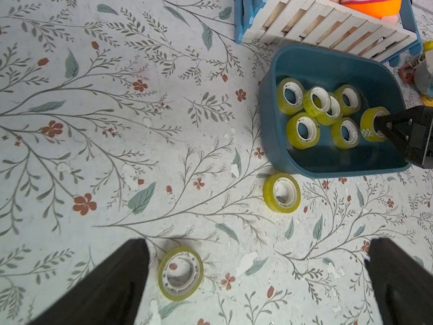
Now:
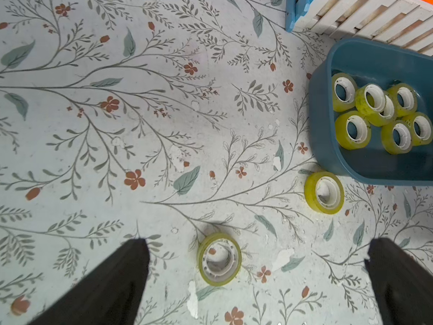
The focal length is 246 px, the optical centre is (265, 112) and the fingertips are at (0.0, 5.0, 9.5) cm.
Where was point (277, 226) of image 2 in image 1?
[239, 231]
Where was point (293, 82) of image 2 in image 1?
[245, 91]
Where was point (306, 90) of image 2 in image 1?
[258, 97]
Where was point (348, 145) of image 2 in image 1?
[299, 146]
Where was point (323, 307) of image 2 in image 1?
[289, 304]
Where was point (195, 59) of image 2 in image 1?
[144, 76]
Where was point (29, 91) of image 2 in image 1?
out of view
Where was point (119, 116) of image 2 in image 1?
[64, 140]
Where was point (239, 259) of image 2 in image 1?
[201, 270]
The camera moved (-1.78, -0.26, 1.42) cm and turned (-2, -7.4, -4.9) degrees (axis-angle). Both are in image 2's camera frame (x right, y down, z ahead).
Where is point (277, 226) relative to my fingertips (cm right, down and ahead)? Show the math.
In image 1: (239, 231)
Lens distortion: small
Corrected for the turn = (239, 231) rotated by (2, 7.4, 4.9) degrees = (262, 218)
Parallax in x = 262 − 277 = -15 px
Pixels from centre = 262 − 265 = -3 px
Depth = (focal length × move right − pixels from centre × move ahead) / parallax = (246 × (-1.78) − (-3) × 1.42) / (-15) = (-437.88 − (-4.26)) / (-15) = -433.62 / (-15) = 28.9 cm
Right of the camera ≈ 1.5 cm
Down from the camera ≈ 12.5 cm
Offset = (right, down, depth) − fingertips = (1.5, 12.5, 28.9) − (0.0, 5.0, 9.5) = (1.5, 7.5, 19.4) cm
Would the fingertips close on that exact spot? no
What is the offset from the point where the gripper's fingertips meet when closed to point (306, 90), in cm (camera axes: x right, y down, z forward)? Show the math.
In image 1: (258, 97)
Lens distortion: small
Corrected for the turn = (258, 97) rotated by (2, 7.4, 4.9) degrees = (292, 89)
Parallax in x = 292 − 306 = -14 px
Pixels from centre = 292 − 265 = 27 px
Depth = (focal length × move right − pixels from centre × move ahead) / parallax = (246 × (-1.78) − 27 × 1.42) / (-14) = (-437.88 − 38.34) / (-14) = -476.22 / (-14) = 34.0 cm
Right of the camera = (x − centre x) × depth / focal length = (306 − 265) × 34.0 / 246 = 5.7 cm
Down from the camera = (y − centre y) × depth / focal length = (90 − 112) × 34.0 / 246 = -3.0 cm
Offset = (right, down, depth) − fingertips = (5.7, -3.0, 34.0) − (0.0, 5.0, 9.5) = (5.7, -8.0, 24.5) cm
Would the fingertips close on that exact spot? no
